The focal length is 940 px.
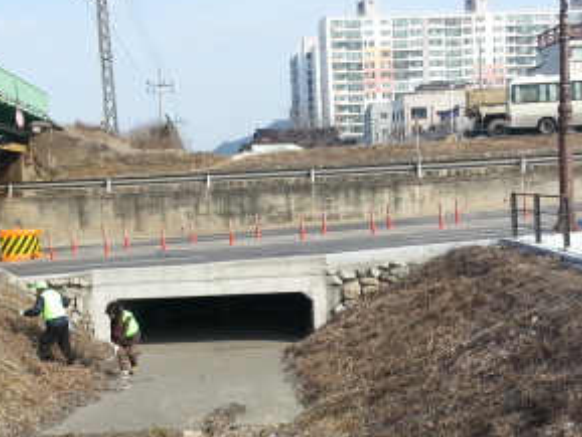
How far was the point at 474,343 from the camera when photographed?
12599 millimetres

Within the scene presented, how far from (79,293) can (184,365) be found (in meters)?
3.34

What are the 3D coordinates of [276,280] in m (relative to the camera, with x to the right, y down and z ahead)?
(-0.31, 1.38, 20.51)

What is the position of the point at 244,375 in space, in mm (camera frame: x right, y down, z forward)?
(-880, 2992, 17658)

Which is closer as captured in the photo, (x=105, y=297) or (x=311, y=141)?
(x=105, y=297)

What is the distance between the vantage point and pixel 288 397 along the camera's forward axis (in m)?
15.5

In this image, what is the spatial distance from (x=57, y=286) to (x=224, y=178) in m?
14.1

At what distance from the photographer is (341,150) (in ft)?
146

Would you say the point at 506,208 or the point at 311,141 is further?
the point at 311,141

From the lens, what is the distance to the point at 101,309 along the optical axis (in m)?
20.7

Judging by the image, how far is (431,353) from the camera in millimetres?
13550

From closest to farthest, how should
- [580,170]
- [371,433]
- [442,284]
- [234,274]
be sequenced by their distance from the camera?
[371,433] < [442,284] < [234,274] < [580,170]

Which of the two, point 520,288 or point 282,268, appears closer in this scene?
point 520,288

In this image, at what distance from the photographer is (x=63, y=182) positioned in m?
34.5

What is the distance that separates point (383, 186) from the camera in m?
33.2

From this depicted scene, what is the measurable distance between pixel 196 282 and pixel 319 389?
19.3ft

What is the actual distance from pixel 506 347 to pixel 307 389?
5047 mm

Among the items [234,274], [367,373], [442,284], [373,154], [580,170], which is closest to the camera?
[367,373]

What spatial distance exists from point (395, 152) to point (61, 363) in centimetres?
2739

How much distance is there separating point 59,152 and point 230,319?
21.4 metres

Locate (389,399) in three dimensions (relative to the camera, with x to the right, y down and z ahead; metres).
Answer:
(1.36, 2.50, 12.70)

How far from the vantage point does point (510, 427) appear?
886 cm

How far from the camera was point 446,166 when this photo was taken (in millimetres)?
33763
